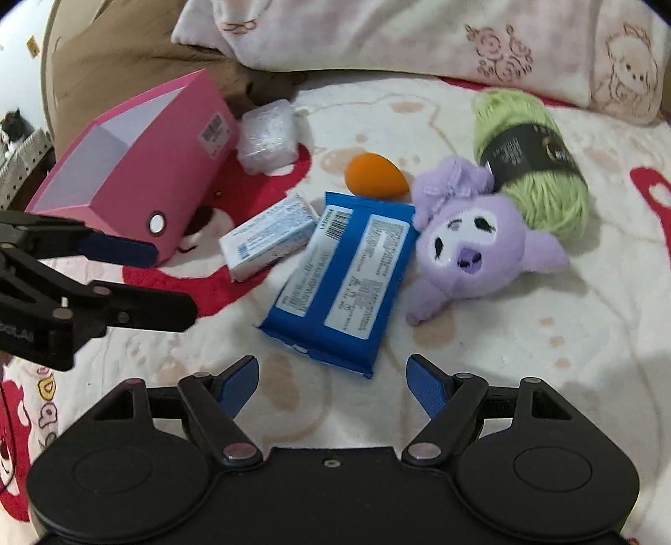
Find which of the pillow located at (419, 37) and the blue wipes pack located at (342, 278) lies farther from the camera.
pillow

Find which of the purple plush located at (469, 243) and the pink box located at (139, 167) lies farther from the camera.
pink box

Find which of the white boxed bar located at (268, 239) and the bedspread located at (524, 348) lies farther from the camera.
white boxed bar

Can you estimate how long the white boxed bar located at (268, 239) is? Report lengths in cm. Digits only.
8.3

